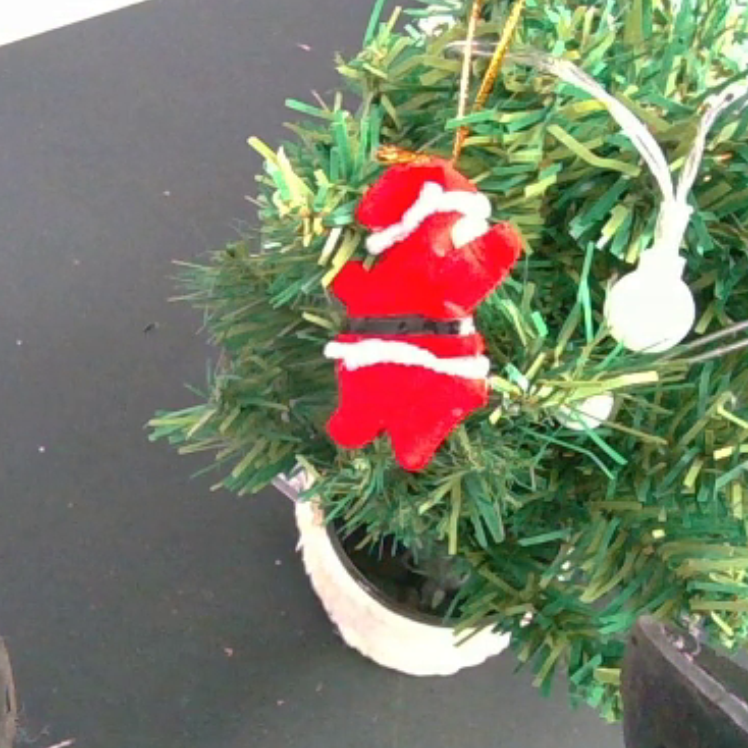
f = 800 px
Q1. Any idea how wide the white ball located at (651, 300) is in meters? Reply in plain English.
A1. I'd say 0.015 m.

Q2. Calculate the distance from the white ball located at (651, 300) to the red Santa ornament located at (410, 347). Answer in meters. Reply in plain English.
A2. ~0.043 m

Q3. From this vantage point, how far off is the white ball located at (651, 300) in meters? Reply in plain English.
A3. The camera is 0.141 m from the white ball located at (651, 300).

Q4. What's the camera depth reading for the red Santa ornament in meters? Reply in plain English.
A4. About 0.146 m from the camera.

